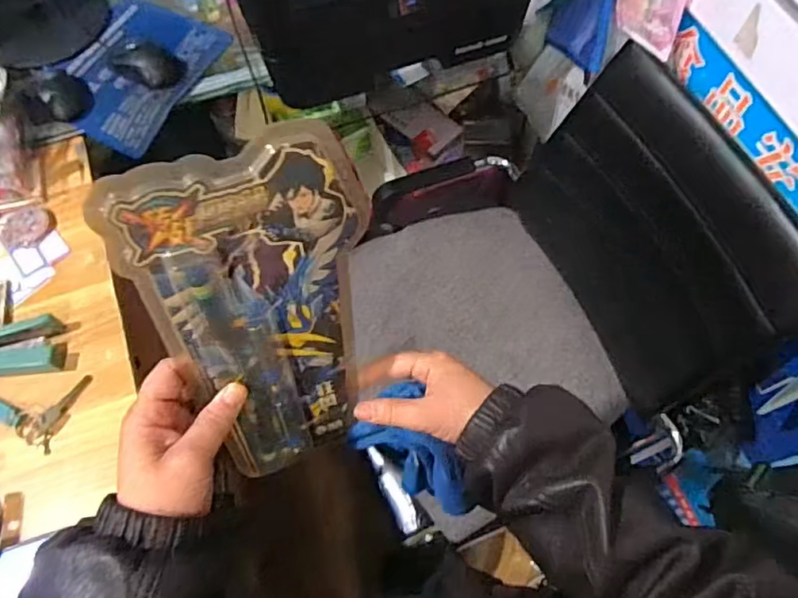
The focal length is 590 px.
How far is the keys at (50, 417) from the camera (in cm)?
62.0
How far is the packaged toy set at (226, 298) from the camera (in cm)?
39.3
